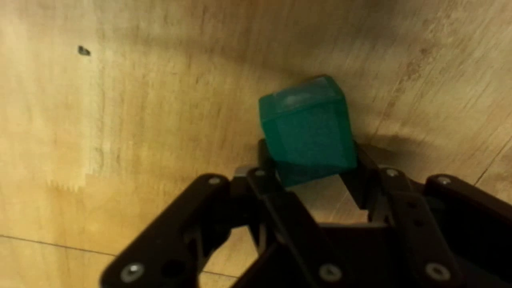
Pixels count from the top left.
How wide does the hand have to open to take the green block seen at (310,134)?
approximately 4.0 centimetres
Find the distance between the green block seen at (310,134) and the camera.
approximately 13.9 centimetres
